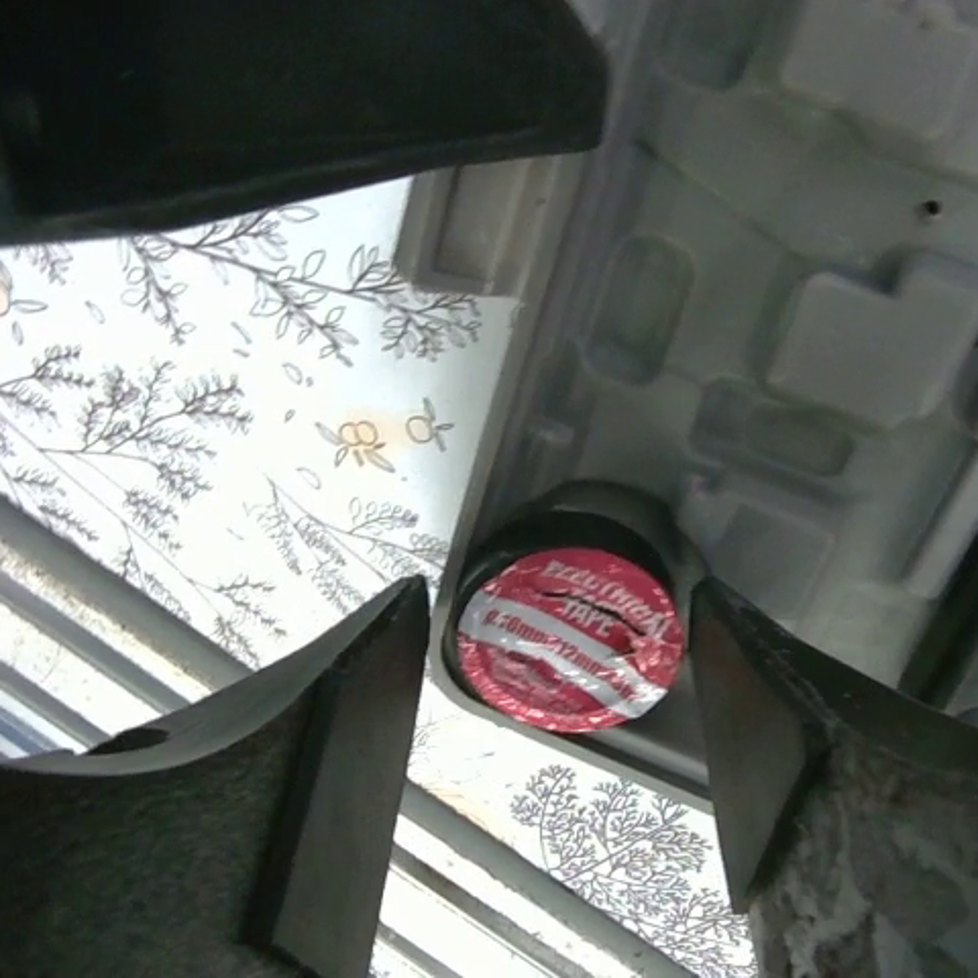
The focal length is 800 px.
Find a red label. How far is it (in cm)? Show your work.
Pixel: (569, 636)
Edge pixels: (457, 639), (681, 639)
Size in the image = 681 − 457 = 224 px
Real size ≈ 4.0 cm
Distance from the camera = focal length × real size / size in the image = 800 × 4.0 / 224 = 14.3 cm
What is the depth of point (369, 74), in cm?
9.1
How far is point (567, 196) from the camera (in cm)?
12.4
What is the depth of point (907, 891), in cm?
6.0
